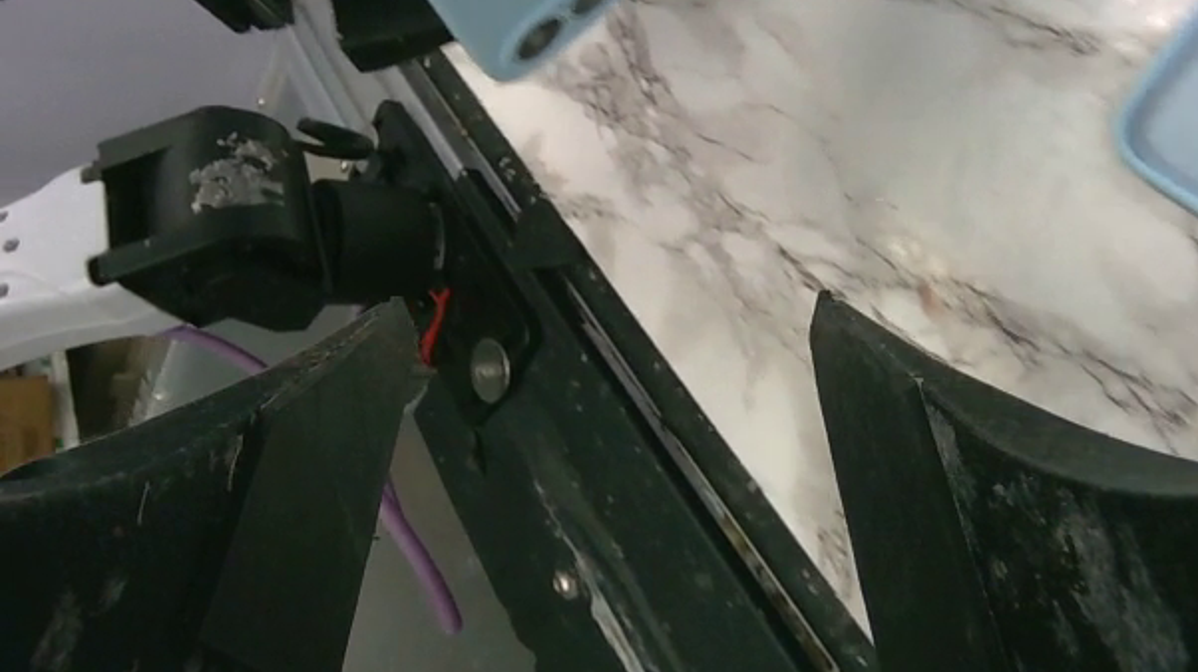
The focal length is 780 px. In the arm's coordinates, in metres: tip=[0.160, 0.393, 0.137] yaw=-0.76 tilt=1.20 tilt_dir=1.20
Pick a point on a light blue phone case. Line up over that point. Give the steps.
Light blue phone case: at (1197, 126)
Going straight down, the gripper lands at: (902, 332)
Offset right in the image ≈ 0.080 m
Offset up in the image ≈ 0.046 m
Image right, in the arm's axes = (cos(yaw), sin(yaw)) = (cos(-0.76), sin(-0.76)) = (0.725, -0.689)
Image up, in the arm's axes = (-sin(yaw), cos(yaw)) = (0.689, 0.725)
Move = offset right · image right + offset up · image up = 0.080 · (0.725, -0.689) + 0.046 · (0.689, 0.725) = (0.090, -0.022) m
Goal = tip + move = (0.160, 0.393) + (0.090, -0.022) = (0.250, 0.371) m
Distance to move = √(0.090² + (-0.022)²) = 0.093 m
Lined up to begin with (within 0.02 m)? 0.093 ≥ 0.02, so no
